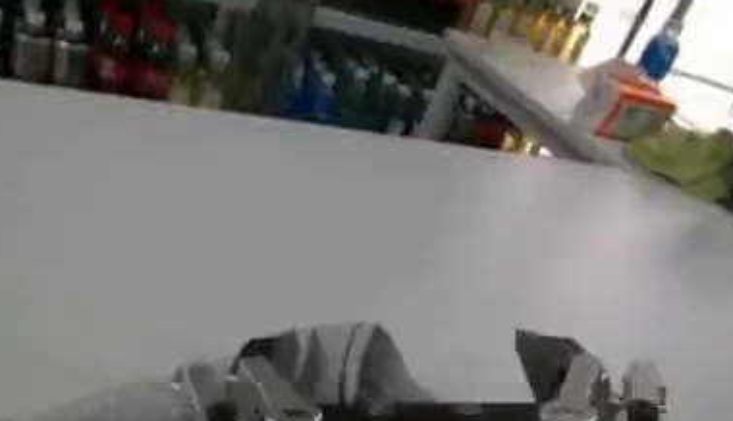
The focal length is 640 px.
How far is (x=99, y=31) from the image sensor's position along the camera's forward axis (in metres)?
1.234

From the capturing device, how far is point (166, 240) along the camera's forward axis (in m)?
0.422

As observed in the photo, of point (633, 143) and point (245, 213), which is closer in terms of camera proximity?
point (245, 213)

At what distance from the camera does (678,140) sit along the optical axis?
41.05 inches

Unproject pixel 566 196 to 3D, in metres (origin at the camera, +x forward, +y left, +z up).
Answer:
(0.769, -0.242, 0.018)

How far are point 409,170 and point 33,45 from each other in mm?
883

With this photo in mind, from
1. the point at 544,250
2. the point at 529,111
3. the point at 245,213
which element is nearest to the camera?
the point at 245,213

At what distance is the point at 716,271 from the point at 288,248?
55.5 centimetres

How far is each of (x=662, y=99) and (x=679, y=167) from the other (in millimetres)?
152

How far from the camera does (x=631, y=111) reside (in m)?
1.076

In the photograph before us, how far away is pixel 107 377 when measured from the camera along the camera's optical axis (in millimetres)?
316

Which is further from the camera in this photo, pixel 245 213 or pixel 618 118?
pixel 618 118

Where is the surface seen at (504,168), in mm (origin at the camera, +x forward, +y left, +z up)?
(766, -167, 50)

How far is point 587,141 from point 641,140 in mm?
86

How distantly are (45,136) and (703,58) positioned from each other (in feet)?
10.652

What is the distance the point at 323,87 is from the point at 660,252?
93.5 centimetres

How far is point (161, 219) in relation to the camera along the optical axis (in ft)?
1.436

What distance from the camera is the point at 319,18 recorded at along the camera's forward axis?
4.547ft

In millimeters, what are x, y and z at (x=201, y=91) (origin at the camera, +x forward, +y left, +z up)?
(1375, 356, 258)

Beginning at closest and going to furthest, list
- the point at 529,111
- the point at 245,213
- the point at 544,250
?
the point at 245,213 < the point at 544,250 < the point at 529,111

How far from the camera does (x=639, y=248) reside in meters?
0.714

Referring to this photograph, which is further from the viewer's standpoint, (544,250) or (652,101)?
(652,101)

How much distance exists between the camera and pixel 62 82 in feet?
4.050
